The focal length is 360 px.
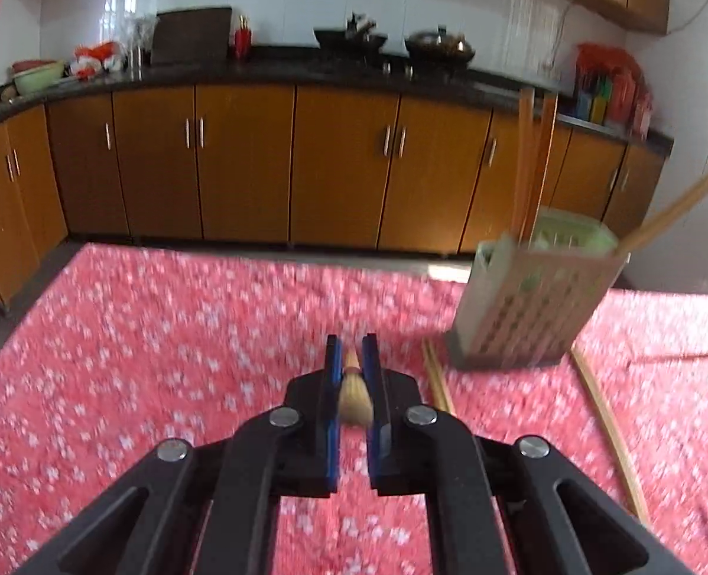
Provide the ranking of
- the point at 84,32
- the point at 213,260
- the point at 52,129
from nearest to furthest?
the point at 213,260
the point at 52,129
the point at 84,32

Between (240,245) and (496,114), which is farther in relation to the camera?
(240,245)

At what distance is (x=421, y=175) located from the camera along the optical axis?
137.4cm

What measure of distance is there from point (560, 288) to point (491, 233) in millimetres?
1407

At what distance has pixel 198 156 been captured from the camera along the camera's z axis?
124.3cm

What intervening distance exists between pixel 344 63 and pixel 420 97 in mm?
393

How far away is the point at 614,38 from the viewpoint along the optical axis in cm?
140.5

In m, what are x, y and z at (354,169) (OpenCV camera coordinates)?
(0.004, -0.450, 1.338)

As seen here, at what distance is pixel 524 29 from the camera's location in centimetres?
143.6

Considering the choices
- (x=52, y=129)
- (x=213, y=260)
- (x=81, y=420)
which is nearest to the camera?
(x=81, y=420)

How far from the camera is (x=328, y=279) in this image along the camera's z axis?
40.8cm

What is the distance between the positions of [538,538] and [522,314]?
26.2 cm

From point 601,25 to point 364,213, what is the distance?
75.96 inches

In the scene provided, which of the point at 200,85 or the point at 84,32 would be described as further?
the point at 84,32

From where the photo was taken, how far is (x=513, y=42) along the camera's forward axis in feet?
4.88

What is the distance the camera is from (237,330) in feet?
1.09

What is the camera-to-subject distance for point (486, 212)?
4.921ft

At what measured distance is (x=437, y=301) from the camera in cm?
40.2

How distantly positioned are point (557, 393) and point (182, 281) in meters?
0.41

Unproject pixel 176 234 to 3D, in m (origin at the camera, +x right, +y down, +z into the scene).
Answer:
(-0.779, -0.222, 1.447)

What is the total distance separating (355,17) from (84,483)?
1.55 meters

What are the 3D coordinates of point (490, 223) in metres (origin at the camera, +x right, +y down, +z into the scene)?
(0.613, -0.279, 1.535)

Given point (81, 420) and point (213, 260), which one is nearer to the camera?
point (81, 420)
